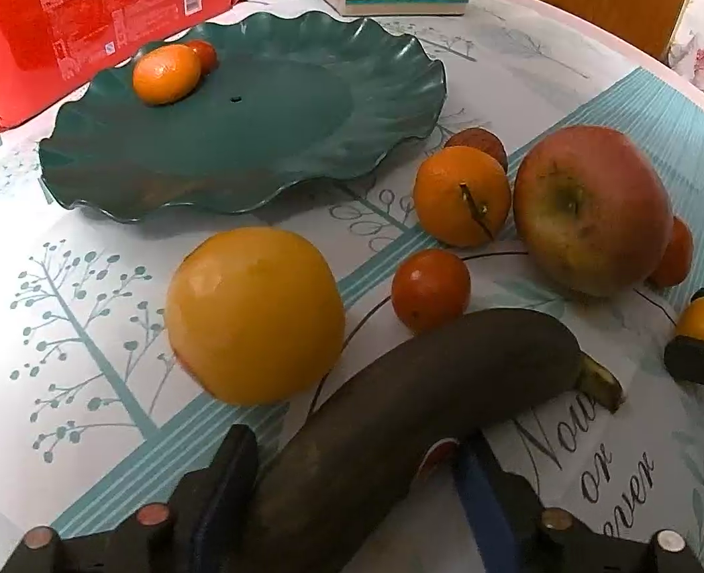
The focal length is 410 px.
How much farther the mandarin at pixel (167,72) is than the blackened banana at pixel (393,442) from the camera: 12.2 centimeters.
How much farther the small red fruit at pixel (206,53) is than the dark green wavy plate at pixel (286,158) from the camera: 5.5 centimeters.
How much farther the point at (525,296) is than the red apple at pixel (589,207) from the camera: 3.5 centimeters.
